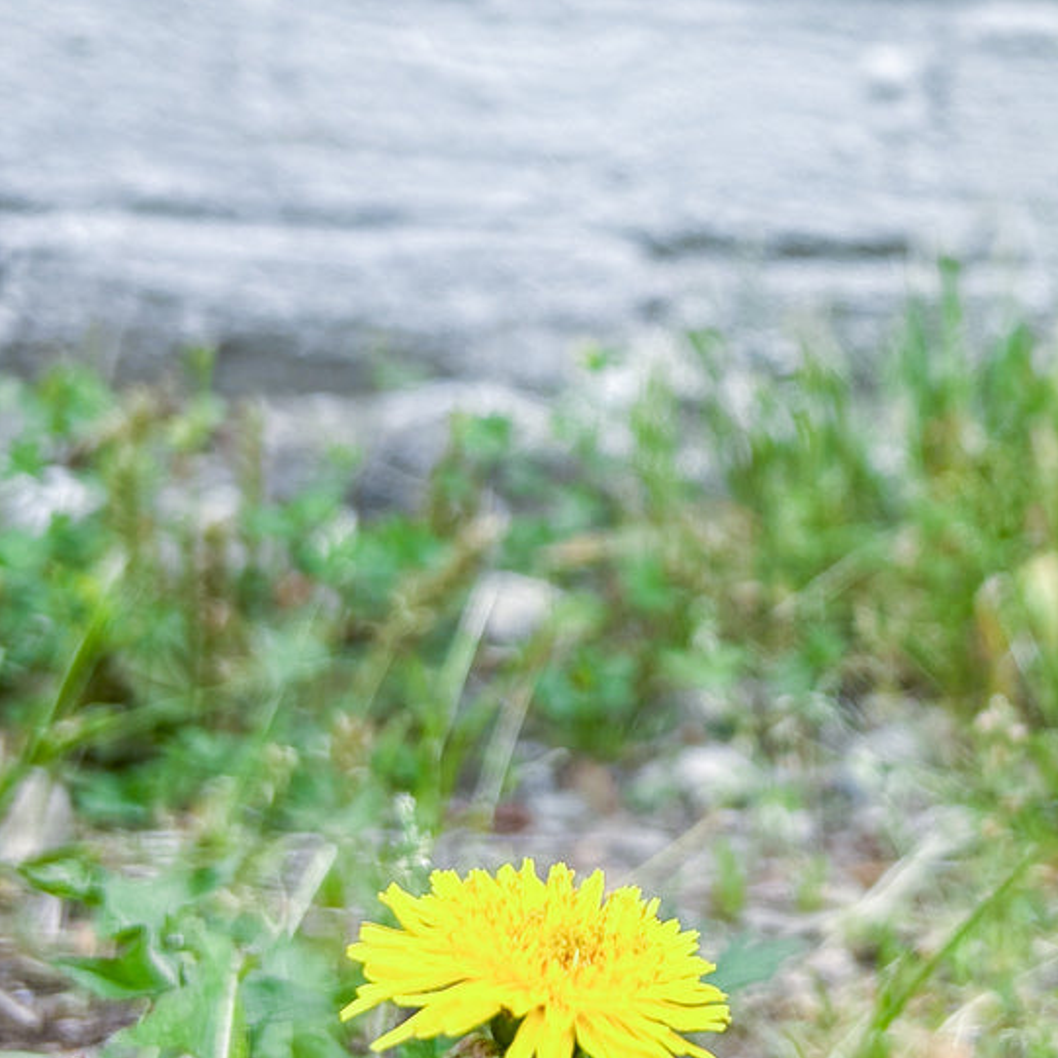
the yellow dandelion flower z-depth:
271 millimetres
